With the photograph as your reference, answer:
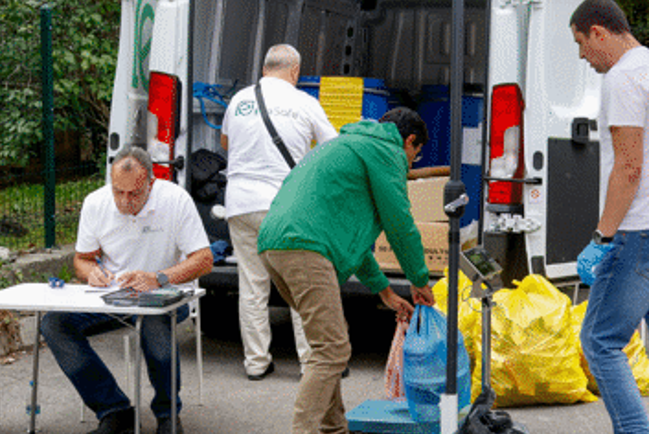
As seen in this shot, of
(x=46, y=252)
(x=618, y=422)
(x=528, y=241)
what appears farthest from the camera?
(x=46, y=252)

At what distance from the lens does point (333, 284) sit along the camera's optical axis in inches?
183

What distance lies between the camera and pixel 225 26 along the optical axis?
767 centimetres

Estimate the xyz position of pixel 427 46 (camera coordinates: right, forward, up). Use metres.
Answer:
(0.83, 9.71, 1.36)

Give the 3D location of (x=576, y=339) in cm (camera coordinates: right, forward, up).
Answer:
(124, 600, -60)

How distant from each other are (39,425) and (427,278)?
7.24 feet

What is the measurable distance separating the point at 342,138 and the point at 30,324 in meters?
3.59

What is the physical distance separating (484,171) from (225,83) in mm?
1965

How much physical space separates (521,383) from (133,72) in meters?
2.80

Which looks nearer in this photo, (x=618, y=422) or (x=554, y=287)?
(x=618, y=422)

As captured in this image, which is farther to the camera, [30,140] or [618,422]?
[30,140]

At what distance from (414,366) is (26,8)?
4.92 meters

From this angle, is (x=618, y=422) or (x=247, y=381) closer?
(x=618, y=422)

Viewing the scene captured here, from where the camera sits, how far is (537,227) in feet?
21.5

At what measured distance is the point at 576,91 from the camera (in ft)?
23.4

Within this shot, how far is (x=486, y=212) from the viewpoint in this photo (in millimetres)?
6602

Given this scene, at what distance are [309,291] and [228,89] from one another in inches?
133

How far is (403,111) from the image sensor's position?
479cm

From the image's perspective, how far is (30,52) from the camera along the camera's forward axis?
9176mm

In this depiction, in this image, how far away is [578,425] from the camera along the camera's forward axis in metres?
5.74

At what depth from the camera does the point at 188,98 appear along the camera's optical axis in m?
6.82

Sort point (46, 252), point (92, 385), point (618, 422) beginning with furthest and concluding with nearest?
point (46, 252) → point (92, 385) → point (618, 422)

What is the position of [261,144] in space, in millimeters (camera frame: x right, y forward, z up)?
(-333, 6548, 390)
